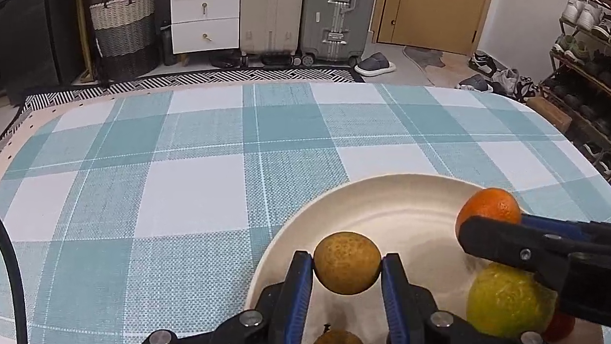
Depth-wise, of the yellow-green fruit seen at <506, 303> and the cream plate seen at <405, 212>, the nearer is the yellow-green fruit.
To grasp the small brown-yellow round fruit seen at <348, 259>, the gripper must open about 2.7cm.
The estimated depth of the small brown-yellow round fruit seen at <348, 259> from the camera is 11.6cm.
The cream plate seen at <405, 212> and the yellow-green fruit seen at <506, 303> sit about 9.2cm from each other.
